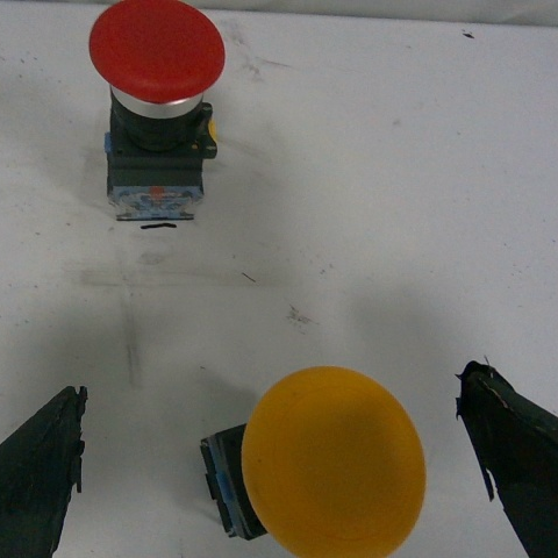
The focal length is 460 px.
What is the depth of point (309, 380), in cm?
9.7
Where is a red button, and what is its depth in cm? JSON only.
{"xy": [155, 47], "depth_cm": 13.0}
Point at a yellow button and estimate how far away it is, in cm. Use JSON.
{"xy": [331, 458], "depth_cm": 9.0}
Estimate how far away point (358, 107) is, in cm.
23.2
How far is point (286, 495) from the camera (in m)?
0.087
